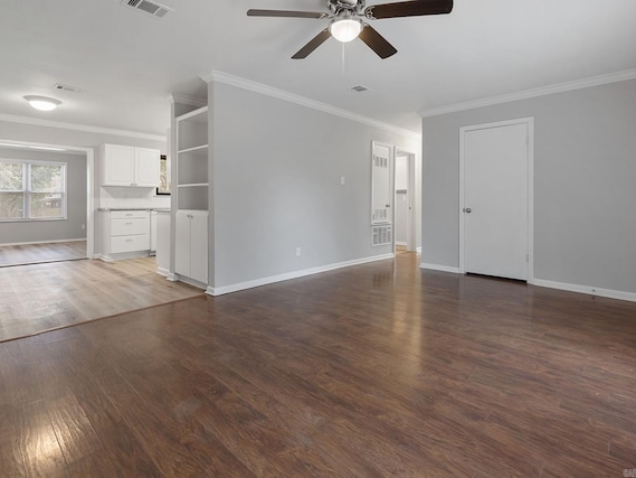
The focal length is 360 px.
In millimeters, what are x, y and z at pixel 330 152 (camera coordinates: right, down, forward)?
(182, -1299, 5376)

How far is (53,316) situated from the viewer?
3.20 meters

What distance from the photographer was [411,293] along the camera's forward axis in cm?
408

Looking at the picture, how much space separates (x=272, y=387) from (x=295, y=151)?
3.50 metres

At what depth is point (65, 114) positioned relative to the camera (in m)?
5.66

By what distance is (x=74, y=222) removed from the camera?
9265 mm

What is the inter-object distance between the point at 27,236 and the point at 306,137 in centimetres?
795

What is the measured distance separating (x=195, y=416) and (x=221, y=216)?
2611 millimetres

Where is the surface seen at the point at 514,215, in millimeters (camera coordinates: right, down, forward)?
(2560, -306, 4692)

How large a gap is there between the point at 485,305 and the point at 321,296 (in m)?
1.69

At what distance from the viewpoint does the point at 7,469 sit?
4.37 ft

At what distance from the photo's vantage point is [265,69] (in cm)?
380

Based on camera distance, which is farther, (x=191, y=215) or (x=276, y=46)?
(x=191, y=215)

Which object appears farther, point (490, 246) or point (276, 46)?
point (490, 246)

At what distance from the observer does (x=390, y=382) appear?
2.06 metres

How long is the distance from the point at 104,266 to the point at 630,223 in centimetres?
711

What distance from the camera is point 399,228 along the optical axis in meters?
8.77

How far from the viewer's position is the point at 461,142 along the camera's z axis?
5126mm

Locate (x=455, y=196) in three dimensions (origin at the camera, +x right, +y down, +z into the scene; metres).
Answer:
(2.00, -0.62, 5.24)

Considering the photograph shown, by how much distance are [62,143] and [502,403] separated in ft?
24.4

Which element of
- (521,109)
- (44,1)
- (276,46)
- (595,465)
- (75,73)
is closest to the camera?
(595,465)

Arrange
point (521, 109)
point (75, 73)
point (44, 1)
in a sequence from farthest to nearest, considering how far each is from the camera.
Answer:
point (521, 109), point (75, 73), point (44, 1)
